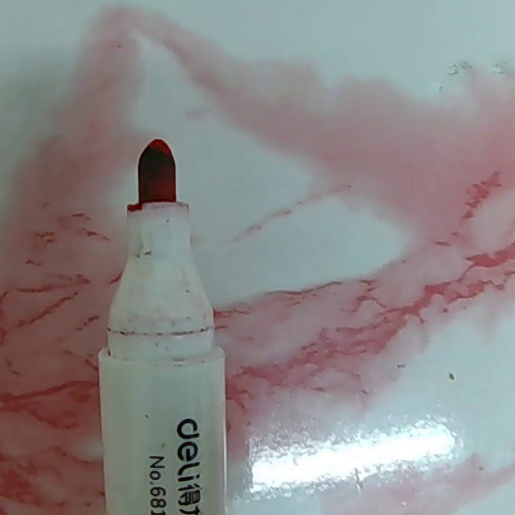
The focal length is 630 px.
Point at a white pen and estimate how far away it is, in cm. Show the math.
Pixel: (163, 367)
Edges: (102, 432), (225, 430)
Size in pixels = √((225 - 102)² + (432 - 430)²) = 123 px
Real size ≈ 1.5 cm
Depth = focal length × real size / size in pixels = 630 × 1.5 / 123 = 7.7 cm
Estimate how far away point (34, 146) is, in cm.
9.9
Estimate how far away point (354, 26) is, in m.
0.10
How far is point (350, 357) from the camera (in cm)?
11.1
